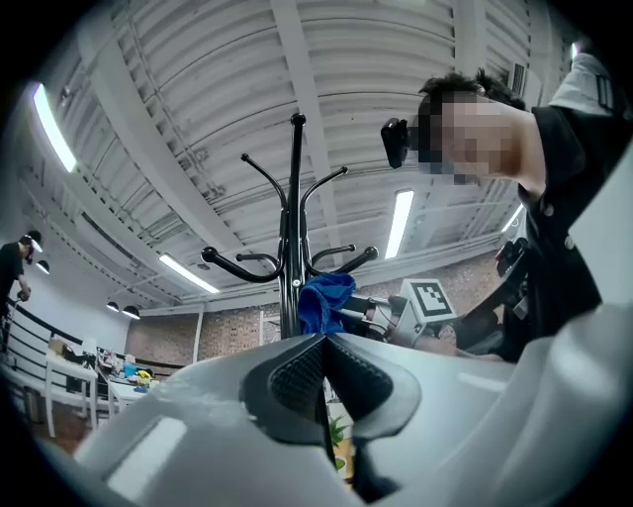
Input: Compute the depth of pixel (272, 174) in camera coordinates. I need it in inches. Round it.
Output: 60 inches.
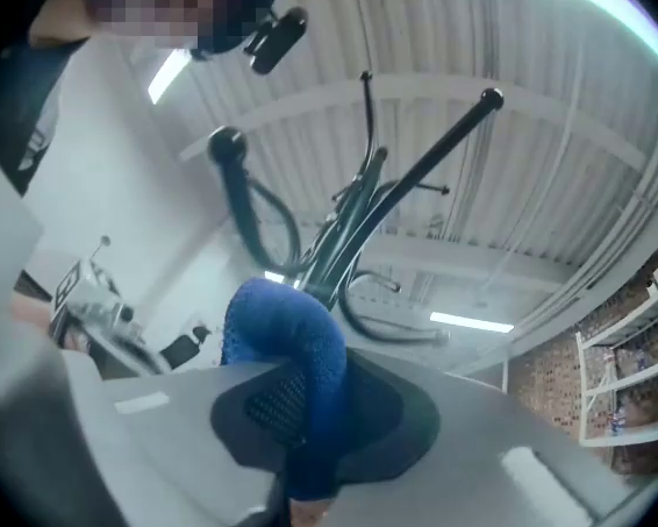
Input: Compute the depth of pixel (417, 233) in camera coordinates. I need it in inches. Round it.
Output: 76 inches.
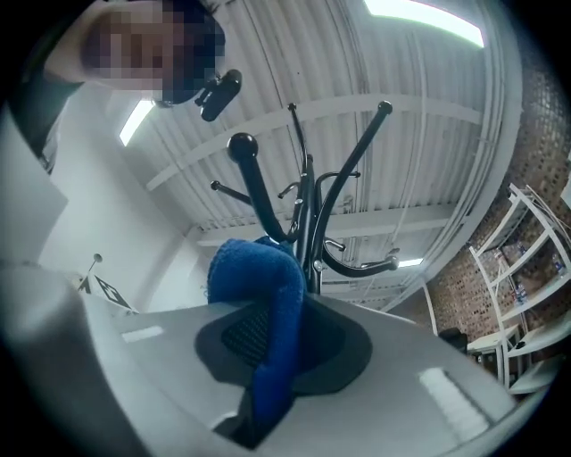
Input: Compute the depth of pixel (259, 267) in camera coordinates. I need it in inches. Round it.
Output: 3 inches.
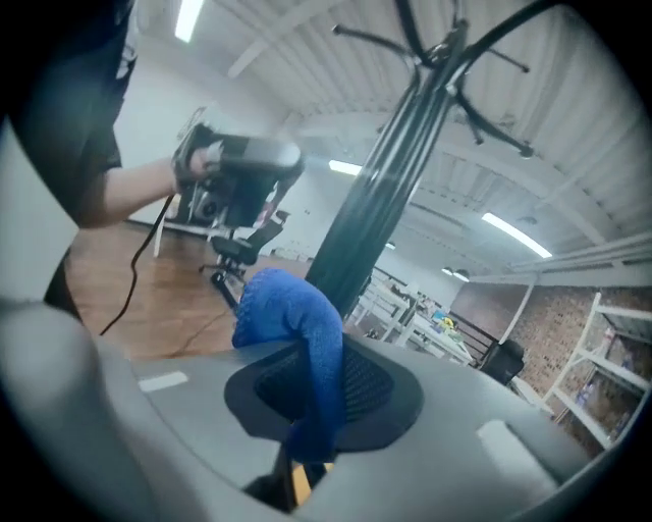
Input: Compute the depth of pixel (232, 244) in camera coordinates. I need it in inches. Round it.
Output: 66 inches.
